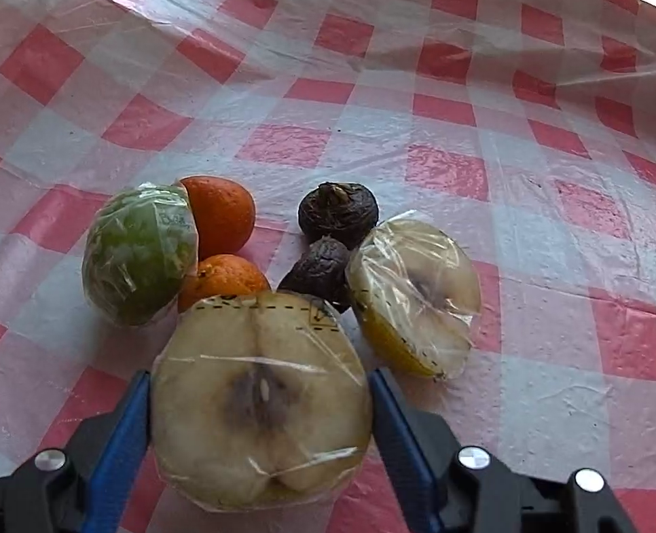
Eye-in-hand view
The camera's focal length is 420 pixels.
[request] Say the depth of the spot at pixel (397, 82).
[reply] 39 cm
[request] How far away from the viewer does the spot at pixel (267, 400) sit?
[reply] 11 cm
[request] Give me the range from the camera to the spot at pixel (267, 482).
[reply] 10 cm
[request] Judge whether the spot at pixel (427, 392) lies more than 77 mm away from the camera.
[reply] yes
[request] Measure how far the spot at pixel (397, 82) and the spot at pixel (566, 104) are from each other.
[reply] 21 cm
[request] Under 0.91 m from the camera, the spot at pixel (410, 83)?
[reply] yes
